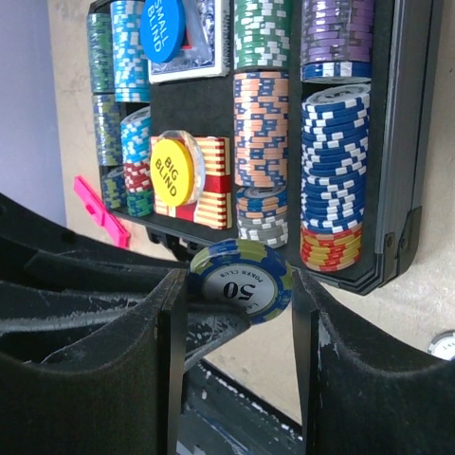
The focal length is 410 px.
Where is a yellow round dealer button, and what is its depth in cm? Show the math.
Pixel: (172, 163)
Edges: (172, 139), (172, 206)
Size in the image = 206 - 139 = 67 px
Actual size ~ 4.8 cm
Distance = focal length * actual size / size in the image = 410 * 4.8 / 67 = 29.4 cm
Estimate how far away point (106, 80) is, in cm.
37.7
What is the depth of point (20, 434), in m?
0.041
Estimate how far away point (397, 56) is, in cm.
19.4
